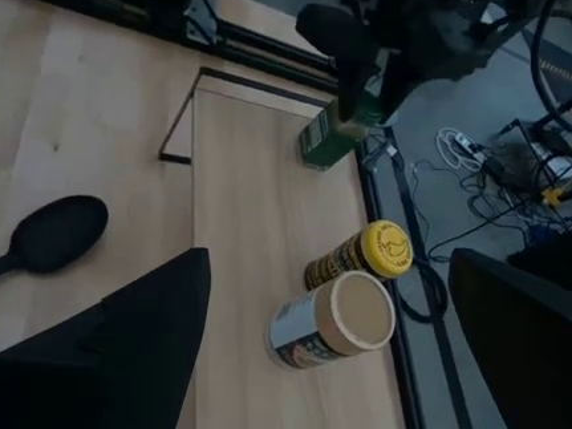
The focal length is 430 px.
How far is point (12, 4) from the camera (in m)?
0.596
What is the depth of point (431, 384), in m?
1.600
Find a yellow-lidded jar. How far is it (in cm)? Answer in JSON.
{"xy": [374, 251], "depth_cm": 36.0}
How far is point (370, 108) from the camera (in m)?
0.450
